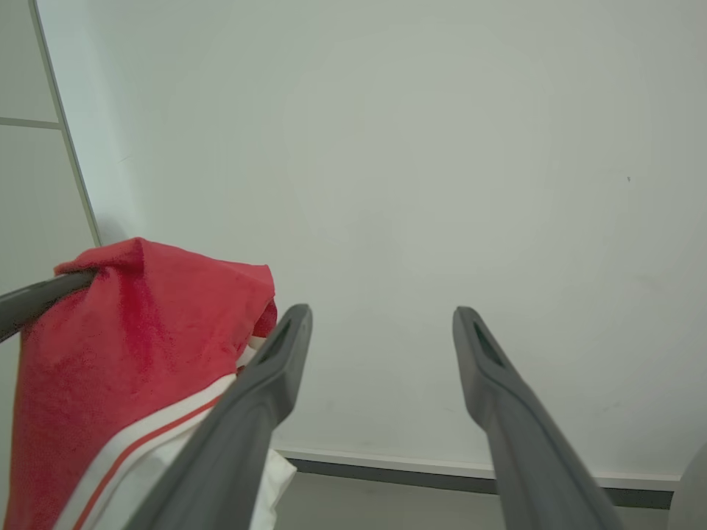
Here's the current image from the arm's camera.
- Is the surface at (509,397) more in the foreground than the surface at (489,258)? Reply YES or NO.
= YES.
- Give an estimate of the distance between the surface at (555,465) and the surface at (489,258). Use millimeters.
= 582
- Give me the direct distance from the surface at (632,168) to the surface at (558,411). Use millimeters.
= 427
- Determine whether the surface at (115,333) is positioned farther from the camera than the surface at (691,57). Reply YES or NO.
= NO.
